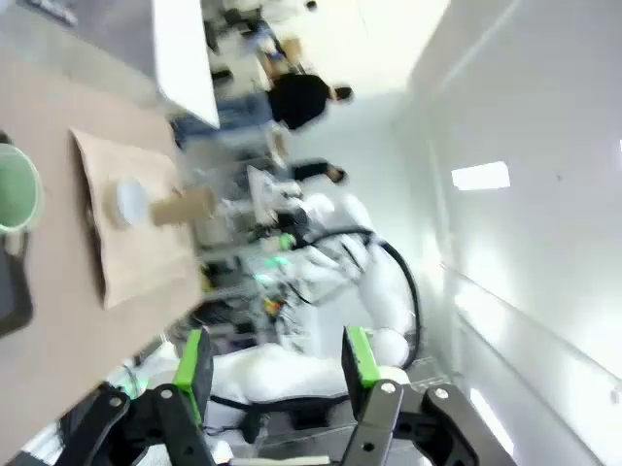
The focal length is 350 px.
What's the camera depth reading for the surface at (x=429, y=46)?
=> 359 centimeters
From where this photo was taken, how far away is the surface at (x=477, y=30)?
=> 245 centimeters
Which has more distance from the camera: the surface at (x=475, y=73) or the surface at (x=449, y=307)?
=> the surface at (x=449, y=307)
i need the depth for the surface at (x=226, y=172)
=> 459 centimeters
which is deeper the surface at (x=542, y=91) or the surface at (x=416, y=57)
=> the surface at (x=416, y=57)
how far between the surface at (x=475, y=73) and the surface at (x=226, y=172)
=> 326 centimeters
